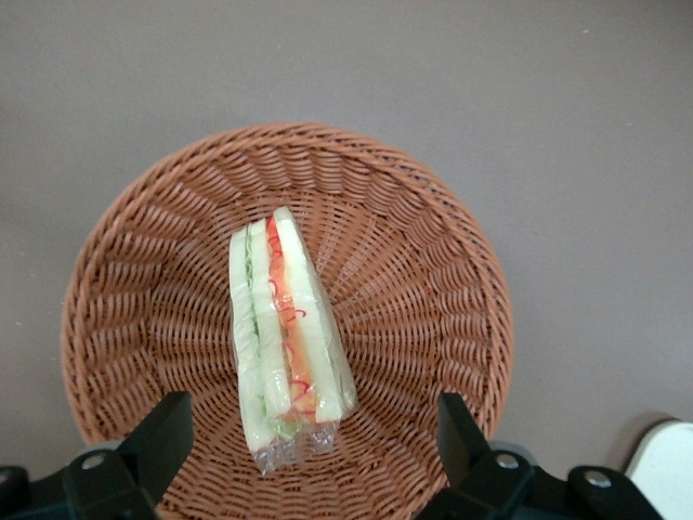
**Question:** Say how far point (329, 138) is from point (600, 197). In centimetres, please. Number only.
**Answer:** 22.4

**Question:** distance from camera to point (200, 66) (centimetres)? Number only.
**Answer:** 30.6

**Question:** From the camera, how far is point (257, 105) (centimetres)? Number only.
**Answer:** 31.1

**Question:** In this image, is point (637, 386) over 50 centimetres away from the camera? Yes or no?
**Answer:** No

